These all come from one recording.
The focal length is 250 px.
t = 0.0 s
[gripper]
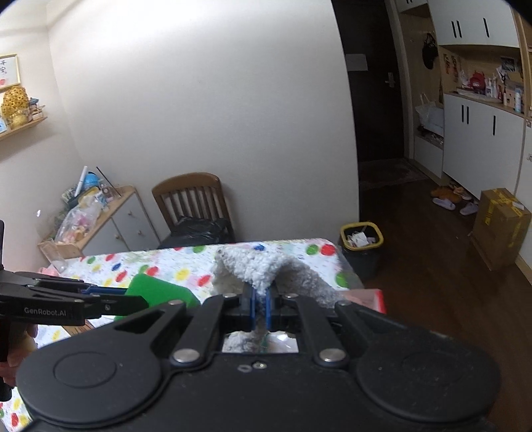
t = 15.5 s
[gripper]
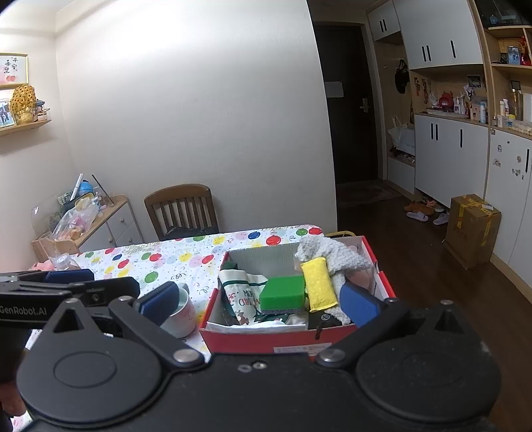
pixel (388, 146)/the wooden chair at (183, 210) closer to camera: The wooden chair at (183, 210).
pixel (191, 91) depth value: 119 centimeters.
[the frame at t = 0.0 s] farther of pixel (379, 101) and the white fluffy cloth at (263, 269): Pixel (379, 101).
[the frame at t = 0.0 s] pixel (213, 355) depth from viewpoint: 6 centimeters.
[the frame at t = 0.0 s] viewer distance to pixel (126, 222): 126 centimeters.
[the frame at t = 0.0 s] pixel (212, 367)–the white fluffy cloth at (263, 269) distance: 8 centimeters.
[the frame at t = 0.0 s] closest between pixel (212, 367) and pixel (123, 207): Pixel (212, 367).
